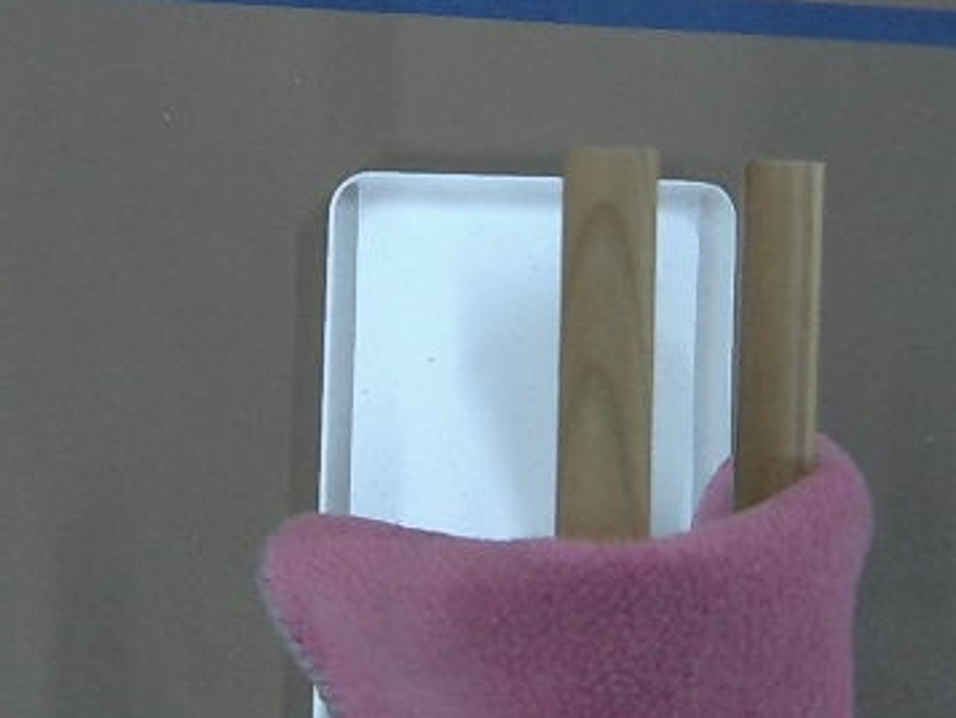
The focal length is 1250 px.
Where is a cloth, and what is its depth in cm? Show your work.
Position in the image: (652, 687)
Endpoints: (287, 637), (852, 637)
Size in the image = 852 - 287 = 565 px
Actual size ~ 8.2 cm
Depth = focal length * actual size / size in the image = 1250 * 8.2 / 565 = 18.1 cm
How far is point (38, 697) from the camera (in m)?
0.309
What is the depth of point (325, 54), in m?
0.322
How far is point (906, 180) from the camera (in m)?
0.344
